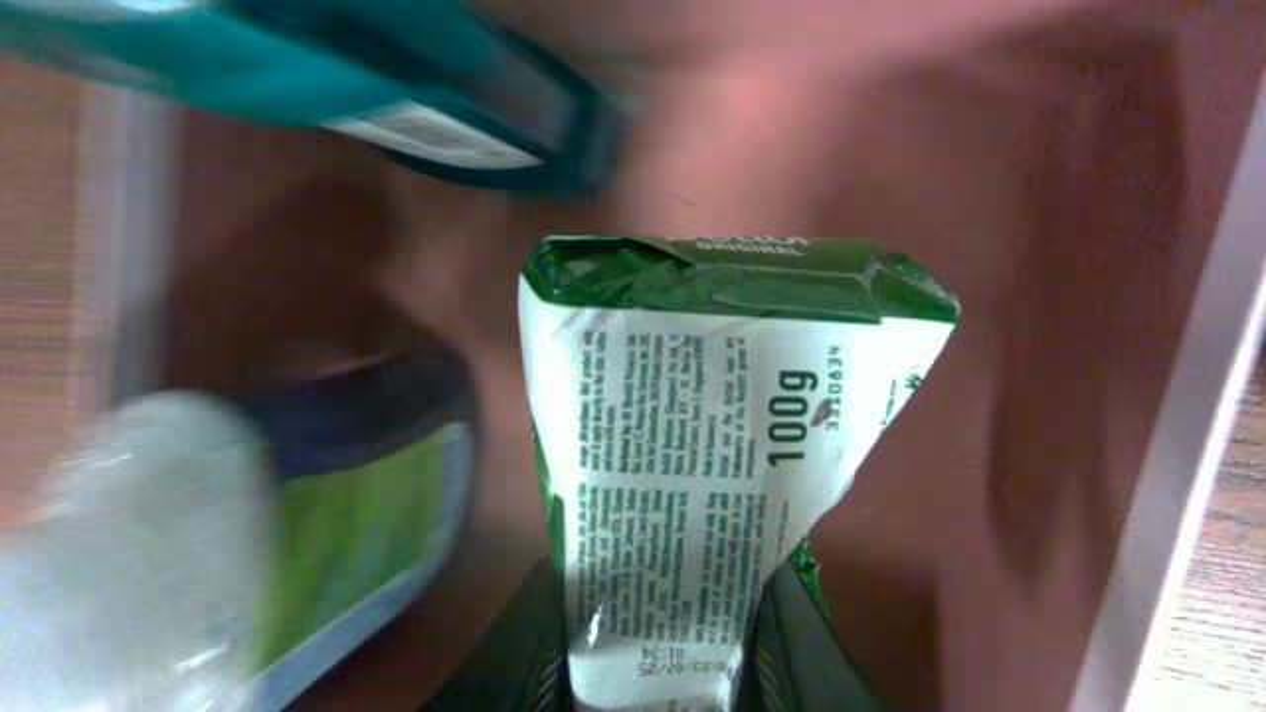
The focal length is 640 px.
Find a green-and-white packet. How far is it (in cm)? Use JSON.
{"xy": [732, 353], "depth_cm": 6.6}
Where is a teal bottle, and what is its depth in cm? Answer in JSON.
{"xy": [398, 72], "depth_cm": 9.7}
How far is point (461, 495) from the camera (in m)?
0.19
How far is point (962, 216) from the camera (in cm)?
17.0
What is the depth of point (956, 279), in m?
0.17
